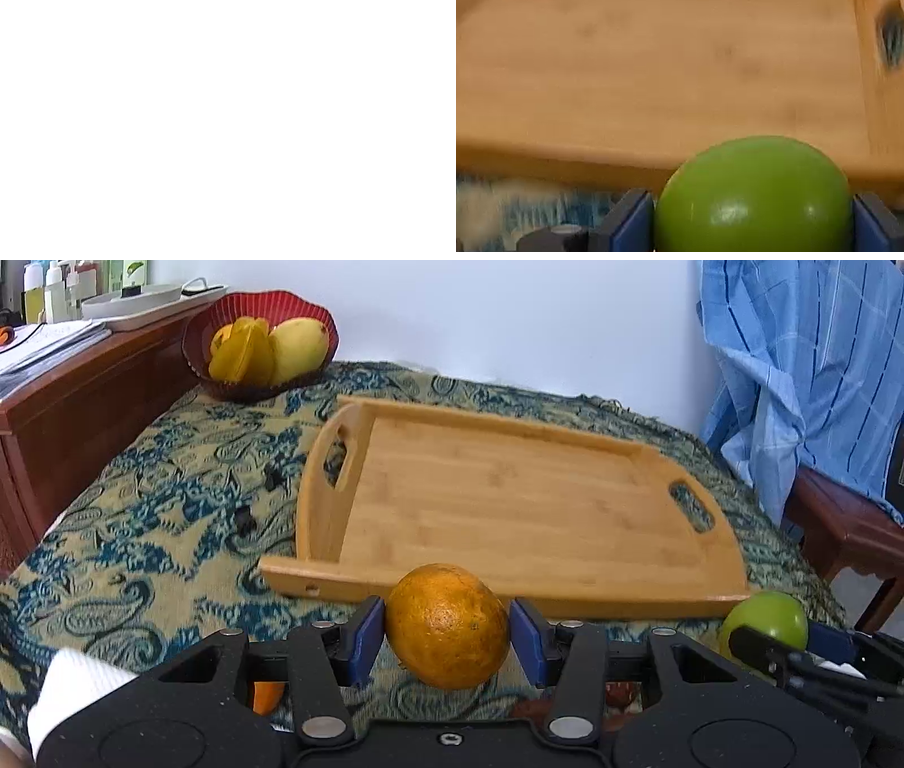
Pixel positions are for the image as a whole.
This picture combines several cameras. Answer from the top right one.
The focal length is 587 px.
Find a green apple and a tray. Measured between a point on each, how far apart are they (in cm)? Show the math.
Green apple: pixel (752, 227), depth ≈ 11.8 cm
Tray: pixel (649, 47), depth ≈ 36.5 cm
Gap in the image plane ≈ 7.8 cm
Depth gap = 36.5 − 11.8 = 24.7 cm
Straight-line distance = √(gap in the image plane² + depth gap²) = √(7.8² + 24.7²) = 25.9 cm
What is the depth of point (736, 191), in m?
0.123
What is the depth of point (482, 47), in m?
0.371
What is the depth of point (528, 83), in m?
0.328
